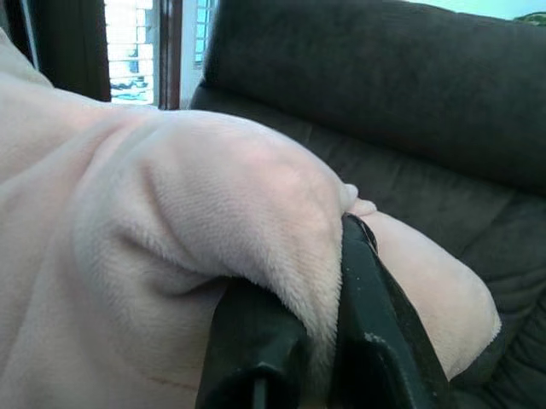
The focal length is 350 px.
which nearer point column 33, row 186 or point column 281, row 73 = point column 33, row 186
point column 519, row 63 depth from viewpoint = 44.6 cm
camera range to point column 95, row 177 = 8.8 cm
